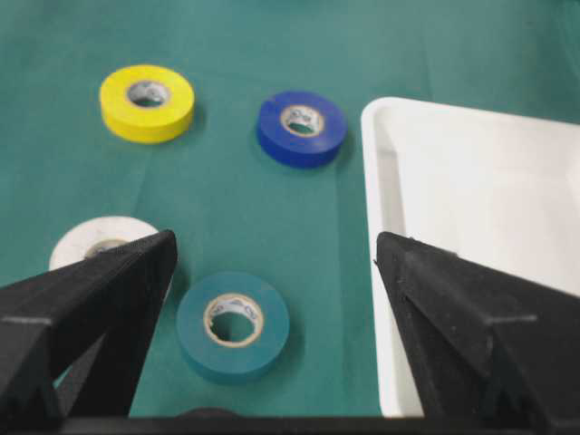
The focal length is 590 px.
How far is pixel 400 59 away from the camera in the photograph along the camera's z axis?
585 mm

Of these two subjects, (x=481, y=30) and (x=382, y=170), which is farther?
(x=481, y=30)

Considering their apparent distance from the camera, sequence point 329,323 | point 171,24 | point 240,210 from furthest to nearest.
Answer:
point 171,24
point 240,210
point 329,323

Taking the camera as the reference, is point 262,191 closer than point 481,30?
Yes

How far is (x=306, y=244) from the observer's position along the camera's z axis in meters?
0.432

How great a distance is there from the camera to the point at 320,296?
16.07 inches

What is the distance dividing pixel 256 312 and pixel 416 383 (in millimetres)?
260

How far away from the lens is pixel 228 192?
44.9 cm

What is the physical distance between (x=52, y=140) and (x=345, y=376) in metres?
0.279

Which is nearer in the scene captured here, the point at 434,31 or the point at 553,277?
the point at 553,277

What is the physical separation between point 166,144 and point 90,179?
67 mm

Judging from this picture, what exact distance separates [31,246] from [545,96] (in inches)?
19.50

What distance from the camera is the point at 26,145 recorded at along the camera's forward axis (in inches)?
17.36

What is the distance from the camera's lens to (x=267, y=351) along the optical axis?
36.1 centimetres

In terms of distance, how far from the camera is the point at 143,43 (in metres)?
0.533

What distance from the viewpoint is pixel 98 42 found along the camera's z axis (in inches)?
20.61

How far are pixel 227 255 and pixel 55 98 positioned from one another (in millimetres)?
200

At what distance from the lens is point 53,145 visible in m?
0.446

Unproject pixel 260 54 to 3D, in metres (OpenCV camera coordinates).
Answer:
(-0.024, -0.160, 0.553)

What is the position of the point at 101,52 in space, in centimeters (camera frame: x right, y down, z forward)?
(-16.2, -15.2, 51.6)

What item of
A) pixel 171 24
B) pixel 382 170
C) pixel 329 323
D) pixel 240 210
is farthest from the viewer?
pixel 171 24

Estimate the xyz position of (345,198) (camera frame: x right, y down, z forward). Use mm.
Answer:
(48, -22, 466)

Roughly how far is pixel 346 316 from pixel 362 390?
0.052 metres
